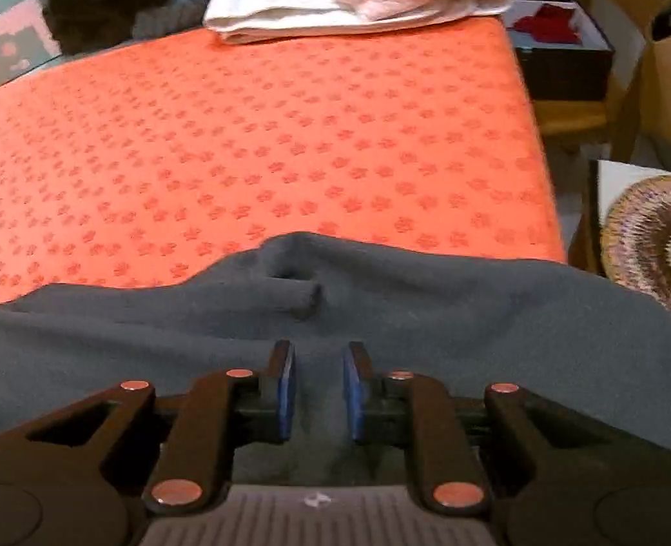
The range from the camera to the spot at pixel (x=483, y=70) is thirty-six centimetres.
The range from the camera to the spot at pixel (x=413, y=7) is thirty-nine centimetres.
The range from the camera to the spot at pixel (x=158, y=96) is forty-two centimetres.
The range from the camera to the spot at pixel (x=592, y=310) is twenty centimetres.
